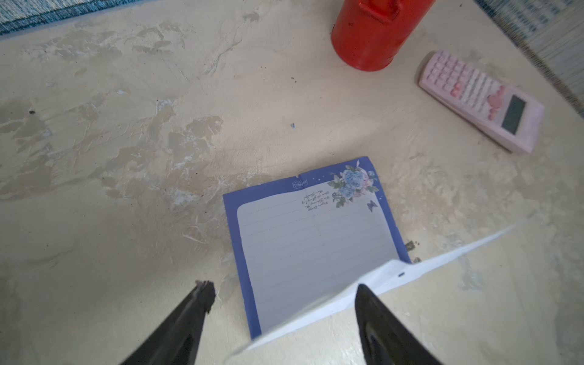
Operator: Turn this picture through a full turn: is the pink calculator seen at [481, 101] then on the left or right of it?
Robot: Right
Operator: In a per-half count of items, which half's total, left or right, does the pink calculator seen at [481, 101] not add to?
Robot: Left
